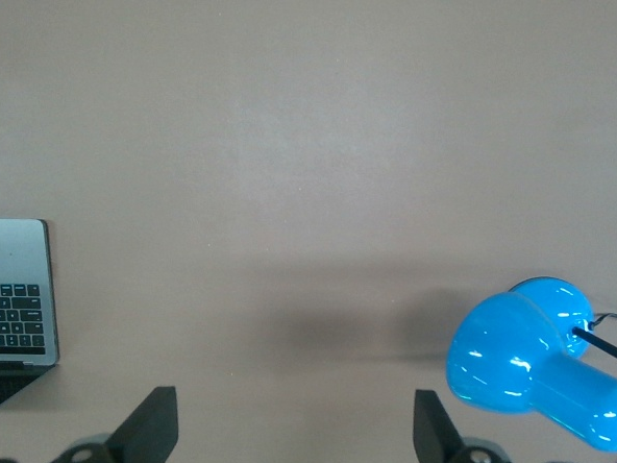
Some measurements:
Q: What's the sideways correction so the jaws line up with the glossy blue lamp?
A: Right 16.9 cm
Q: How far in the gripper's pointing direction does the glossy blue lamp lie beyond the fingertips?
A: 16.3 cm
